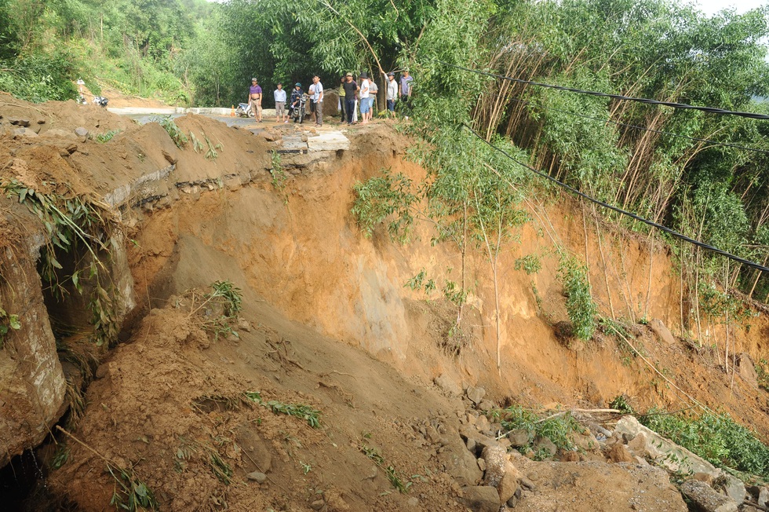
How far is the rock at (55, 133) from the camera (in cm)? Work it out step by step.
Opposite edges: (39, 134), (77, 137)
Actual size ≈ 37.6 cm
Size in pixels = √((77 − 39)² + (137 − 134)²) = 38 px
Focal length ≈ 530 px
Distance from the camera = focal length × actual size ÷ size in pixels = 530 × 37.6 ÷ 38 = 524.4 cm
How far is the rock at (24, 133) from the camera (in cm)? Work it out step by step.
Opposite edges: (13, 132), (37, 134)
Actual size ≈ 24.0 cm
Size in pixels = √((37 − 13)² + (134 − 132)²) = 24 px
Distance from the camera = focal length × actual size ÷ size in pixels = 530 × 24.0 ÷ 24 = 530.0 cm
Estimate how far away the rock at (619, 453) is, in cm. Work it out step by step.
Opposite edges: (609, 454), (631, 454)
Actual size ≈ 32.4 cm
Size in pixels = 631 − 609 = 22 px
Distance from the camera = focal length × actual size ÷ size in pixels = 530 × 32.4 ÷ 22 = 780.5 cm
